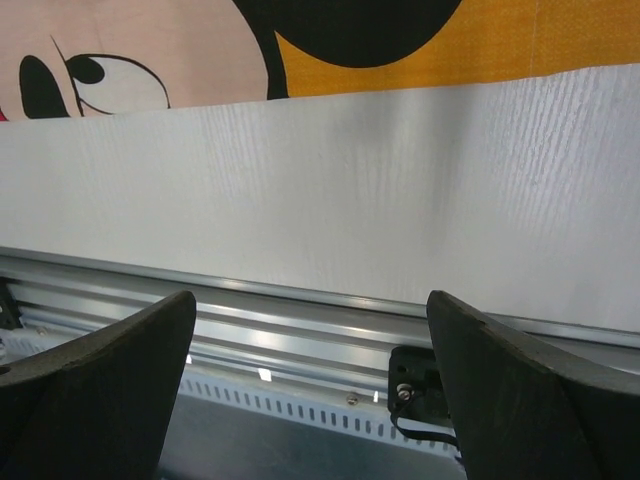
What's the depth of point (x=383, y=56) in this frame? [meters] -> approximately 0.201 m
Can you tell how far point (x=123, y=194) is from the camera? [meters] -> approximately 0.304 m
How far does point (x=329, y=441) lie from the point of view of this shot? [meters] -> approximately 0.375 m
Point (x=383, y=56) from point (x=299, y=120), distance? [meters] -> approximately 0.060 m
